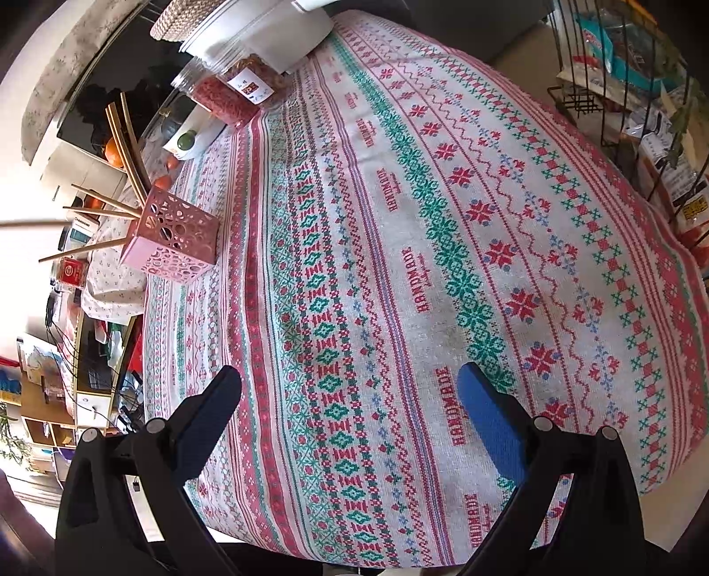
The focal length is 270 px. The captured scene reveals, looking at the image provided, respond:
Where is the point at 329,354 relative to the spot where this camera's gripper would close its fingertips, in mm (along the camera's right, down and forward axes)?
(-14, 3, 41)

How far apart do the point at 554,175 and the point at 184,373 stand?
0.385 m

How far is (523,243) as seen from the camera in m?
0.120

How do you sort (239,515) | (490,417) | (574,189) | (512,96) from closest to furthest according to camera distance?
(490,417) < (574,189) < (512,96) < (239,515)

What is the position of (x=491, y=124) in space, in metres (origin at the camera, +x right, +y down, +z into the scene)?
(0.097, -0.115, 0.142)

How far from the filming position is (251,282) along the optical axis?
23.2 cm

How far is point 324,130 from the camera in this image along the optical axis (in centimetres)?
24.1

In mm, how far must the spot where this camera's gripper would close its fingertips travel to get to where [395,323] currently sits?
38

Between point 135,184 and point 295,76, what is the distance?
0.292m

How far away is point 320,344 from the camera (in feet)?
0.582

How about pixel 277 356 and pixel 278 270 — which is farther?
pixel 278 270

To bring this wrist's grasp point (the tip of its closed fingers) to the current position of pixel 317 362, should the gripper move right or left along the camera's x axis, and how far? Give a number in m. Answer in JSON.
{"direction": "left", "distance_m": 0.022}

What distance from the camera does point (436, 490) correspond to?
0.110 metres

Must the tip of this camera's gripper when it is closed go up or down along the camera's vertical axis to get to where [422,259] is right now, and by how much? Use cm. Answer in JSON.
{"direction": "up", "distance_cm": 5.5}

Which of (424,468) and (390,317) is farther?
(390,317)

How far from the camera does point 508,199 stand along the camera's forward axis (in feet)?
0.424

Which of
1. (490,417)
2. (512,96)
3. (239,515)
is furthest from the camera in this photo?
(239,515)

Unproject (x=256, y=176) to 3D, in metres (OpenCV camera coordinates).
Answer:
(-0.109, -0.135, 0.284)

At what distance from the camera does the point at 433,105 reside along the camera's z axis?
176 mm

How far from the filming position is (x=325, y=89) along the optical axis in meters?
0.262

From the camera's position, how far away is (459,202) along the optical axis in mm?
146

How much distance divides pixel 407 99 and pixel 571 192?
15.9cm

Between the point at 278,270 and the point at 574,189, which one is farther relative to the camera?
the point at 278,270

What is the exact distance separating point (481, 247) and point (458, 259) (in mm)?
15

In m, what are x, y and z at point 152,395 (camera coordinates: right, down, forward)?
(-0.298, 0.155, 0.312)

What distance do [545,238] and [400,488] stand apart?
15.3 centimetres

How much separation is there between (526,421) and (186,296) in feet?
1.179
